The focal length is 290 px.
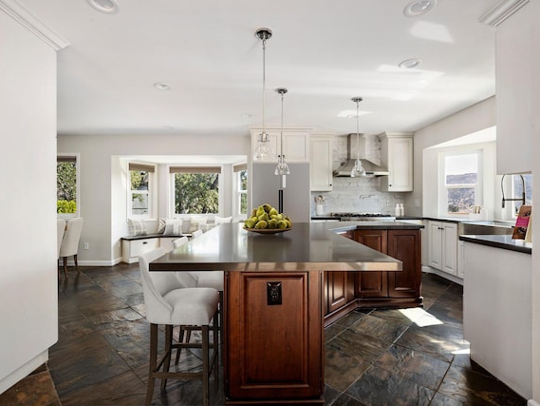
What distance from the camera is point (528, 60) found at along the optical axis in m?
1.75

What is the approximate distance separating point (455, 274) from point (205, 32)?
4374 mm

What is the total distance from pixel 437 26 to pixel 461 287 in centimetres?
340

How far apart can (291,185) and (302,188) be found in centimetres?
18

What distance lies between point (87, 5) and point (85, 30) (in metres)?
0.35

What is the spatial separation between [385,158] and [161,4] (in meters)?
4.60

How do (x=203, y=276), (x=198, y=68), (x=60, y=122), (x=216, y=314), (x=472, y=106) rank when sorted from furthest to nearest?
(x=60, y=122) > (x=472, y=106) > (x=198, y=68) > (x=203, y=276) > (x=216, y=314)

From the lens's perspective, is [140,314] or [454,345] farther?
[140,314]

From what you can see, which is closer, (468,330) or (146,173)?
(468,330)

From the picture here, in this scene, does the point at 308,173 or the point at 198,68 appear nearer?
the point at 198,68

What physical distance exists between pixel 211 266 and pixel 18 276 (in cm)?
156

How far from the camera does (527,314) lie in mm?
1660

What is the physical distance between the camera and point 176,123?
4656mm

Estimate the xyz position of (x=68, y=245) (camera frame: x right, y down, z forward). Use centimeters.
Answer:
(-313, 66, 448)

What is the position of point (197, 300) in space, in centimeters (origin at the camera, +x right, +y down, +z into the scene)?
(-41, 55, 162)

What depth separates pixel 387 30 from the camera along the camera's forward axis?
6.94 feet

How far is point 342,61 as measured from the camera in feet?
8.51

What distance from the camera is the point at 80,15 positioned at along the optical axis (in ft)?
6.39

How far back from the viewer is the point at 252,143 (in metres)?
4.88

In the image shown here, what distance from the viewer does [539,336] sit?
147cm

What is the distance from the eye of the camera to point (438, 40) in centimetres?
225

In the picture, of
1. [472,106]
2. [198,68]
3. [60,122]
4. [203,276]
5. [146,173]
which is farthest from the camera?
[146,173]

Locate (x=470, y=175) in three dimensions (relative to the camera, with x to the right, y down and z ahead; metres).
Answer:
(3.15, -0.43, 4.50)
